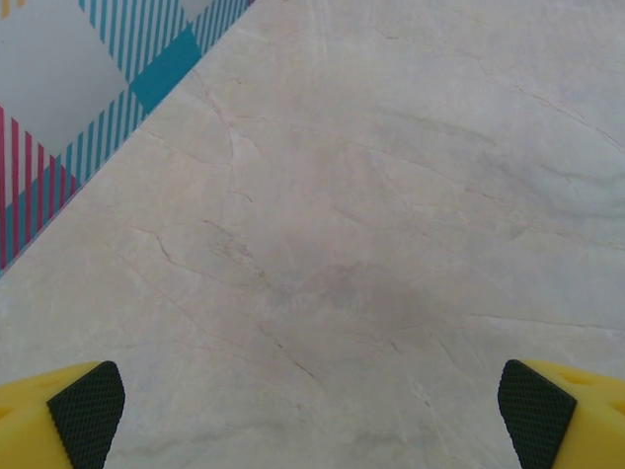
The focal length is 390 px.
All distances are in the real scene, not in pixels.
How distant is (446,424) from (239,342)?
0.101 metres

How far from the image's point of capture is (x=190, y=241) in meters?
0.226

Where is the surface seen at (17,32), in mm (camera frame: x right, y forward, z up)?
(-180, 232, 124)

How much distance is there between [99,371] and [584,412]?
0.095 meters

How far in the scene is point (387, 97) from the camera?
0.261m

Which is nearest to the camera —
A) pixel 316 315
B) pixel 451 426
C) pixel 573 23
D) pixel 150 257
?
pixel 451 426

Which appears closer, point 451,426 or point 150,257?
point 451,426

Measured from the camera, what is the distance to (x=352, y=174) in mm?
234

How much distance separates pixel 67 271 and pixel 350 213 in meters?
0.170

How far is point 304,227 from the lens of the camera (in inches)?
8.67

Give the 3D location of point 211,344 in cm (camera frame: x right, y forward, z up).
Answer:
(-5.1, 19.4, -5.5)

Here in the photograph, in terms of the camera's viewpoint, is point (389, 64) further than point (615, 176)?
Yes

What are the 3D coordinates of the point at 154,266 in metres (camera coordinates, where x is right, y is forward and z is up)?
(-0.091, 0.221, -0.018)

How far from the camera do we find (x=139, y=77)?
1.077ft

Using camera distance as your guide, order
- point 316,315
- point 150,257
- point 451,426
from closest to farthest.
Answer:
1. point 451,426
2. point 316,315
3. point 150,257

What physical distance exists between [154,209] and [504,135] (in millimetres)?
219

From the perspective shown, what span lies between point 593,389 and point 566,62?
25.8cm

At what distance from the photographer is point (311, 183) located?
0.768 feet

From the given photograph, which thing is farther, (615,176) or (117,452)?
(615,176)

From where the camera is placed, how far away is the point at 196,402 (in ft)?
0.594

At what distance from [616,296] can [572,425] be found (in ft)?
0.480

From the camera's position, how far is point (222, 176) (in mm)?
245

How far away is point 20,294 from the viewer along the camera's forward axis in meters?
0.222
